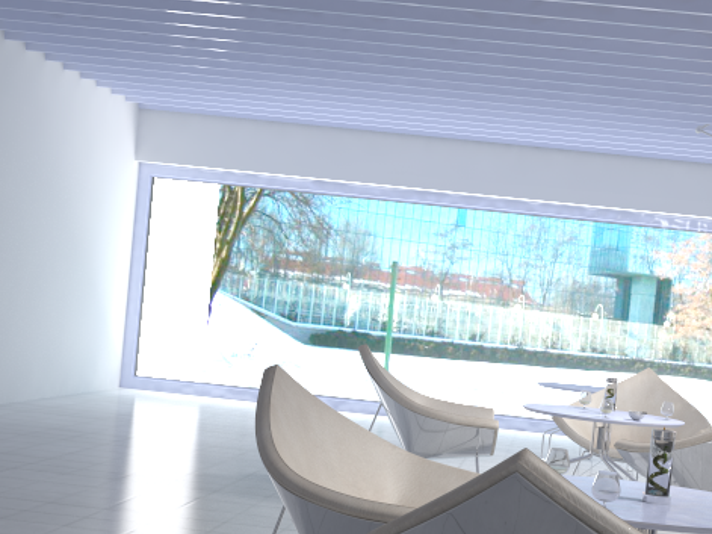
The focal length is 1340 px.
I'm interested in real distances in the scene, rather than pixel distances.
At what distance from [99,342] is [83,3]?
171 inches

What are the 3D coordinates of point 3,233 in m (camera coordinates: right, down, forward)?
(-2.39, -0.21, 9.51)

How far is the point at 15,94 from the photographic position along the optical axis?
9.55 metres

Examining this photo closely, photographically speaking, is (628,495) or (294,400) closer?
(628,495)

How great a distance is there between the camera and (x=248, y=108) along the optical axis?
37.9 ft

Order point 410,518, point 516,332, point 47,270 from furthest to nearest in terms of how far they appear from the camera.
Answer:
point 516,332
point 47,270
point 410,518

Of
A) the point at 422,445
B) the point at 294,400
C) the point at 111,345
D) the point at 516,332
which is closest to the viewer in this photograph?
the point at 294,400

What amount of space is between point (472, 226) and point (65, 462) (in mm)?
7069

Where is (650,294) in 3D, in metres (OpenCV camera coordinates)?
(2.91, 0.26, 13.08)

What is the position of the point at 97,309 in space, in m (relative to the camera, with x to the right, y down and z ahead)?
(-2.14, 0.37, 11.45)

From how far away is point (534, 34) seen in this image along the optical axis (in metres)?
7.36

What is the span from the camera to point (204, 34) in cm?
837

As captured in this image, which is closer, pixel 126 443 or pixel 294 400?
pixel 294 400

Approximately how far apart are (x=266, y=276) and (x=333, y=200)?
1.01 meters

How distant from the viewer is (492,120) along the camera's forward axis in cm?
1053

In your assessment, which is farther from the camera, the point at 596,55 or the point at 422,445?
the point at 596,55

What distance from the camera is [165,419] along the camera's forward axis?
31.6 feet

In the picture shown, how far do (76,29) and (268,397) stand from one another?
220 inches

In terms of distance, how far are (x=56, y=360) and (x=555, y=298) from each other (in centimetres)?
502

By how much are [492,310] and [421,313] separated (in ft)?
2.34

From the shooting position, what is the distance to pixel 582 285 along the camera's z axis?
1319cm

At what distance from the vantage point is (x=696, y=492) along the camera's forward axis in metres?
3.62

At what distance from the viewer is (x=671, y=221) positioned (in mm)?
11478
